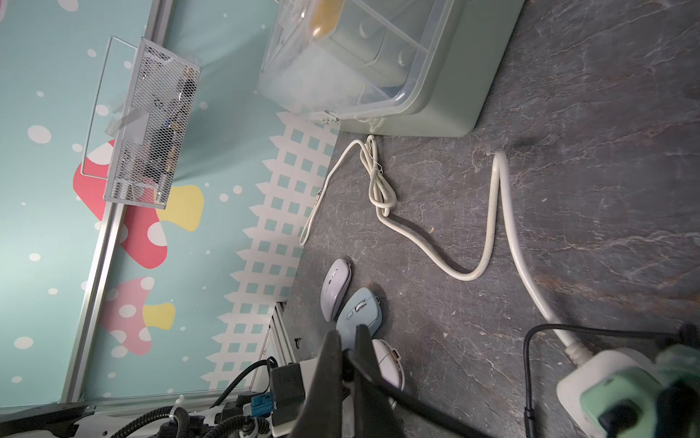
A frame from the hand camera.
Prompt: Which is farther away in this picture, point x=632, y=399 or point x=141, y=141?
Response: Point x=141, y=141

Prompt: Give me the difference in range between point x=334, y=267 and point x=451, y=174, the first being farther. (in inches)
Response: Roughly 6.1 in

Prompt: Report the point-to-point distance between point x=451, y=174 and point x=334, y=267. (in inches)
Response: Roughly 10.3 in

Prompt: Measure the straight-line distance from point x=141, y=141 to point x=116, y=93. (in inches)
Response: Roughly 7.1 in

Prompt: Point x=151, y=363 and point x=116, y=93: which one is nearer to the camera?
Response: Point x=116, y=93

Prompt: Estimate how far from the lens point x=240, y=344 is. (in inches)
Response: Roughly 28.8 in

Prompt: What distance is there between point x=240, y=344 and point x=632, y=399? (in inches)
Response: Roughly 32.2 in

